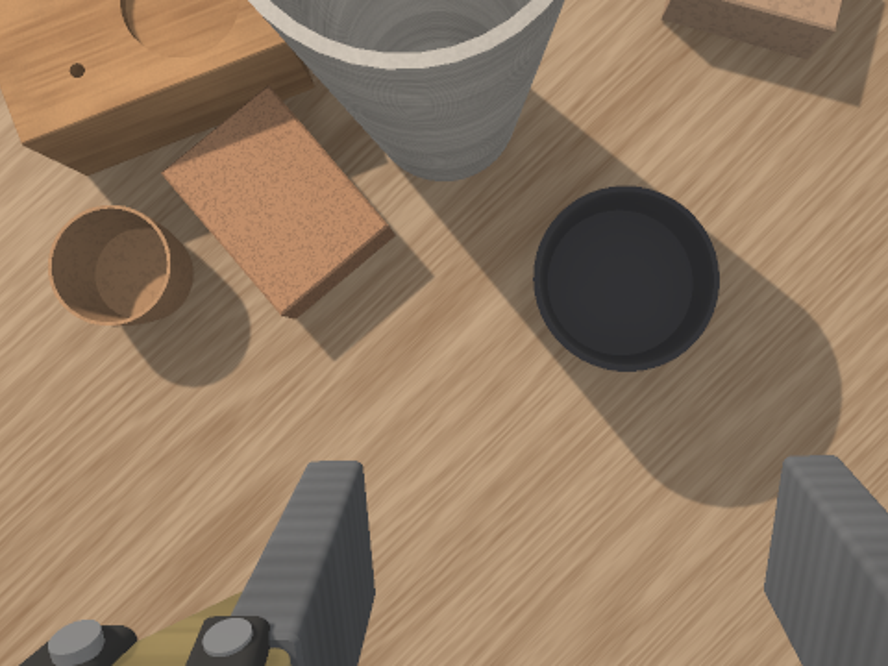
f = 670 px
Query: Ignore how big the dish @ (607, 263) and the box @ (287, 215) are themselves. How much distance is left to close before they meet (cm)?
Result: 5
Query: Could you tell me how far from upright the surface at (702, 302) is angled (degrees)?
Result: 20
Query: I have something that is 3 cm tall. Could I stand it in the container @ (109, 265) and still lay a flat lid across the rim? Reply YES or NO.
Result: NO
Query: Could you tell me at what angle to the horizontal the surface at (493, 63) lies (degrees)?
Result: 84
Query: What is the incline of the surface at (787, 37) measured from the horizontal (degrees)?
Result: 90
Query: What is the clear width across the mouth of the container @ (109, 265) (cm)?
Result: 4
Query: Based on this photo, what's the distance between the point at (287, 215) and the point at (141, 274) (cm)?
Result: 6
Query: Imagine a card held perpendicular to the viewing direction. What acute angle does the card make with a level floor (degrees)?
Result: 5
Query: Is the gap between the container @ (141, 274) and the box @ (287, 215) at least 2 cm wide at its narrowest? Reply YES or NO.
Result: NO
